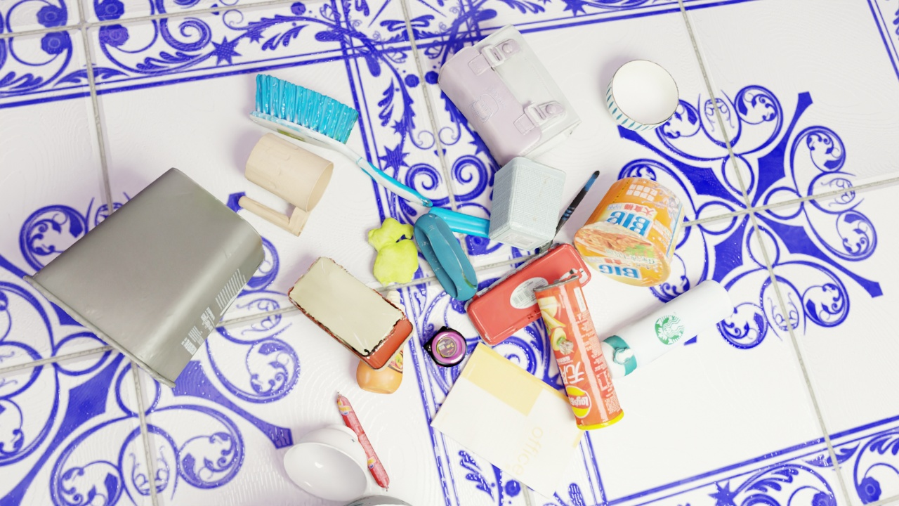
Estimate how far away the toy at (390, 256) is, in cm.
97.4
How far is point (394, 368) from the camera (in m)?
0.90
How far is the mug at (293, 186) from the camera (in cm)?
95.5
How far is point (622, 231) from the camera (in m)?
0.93
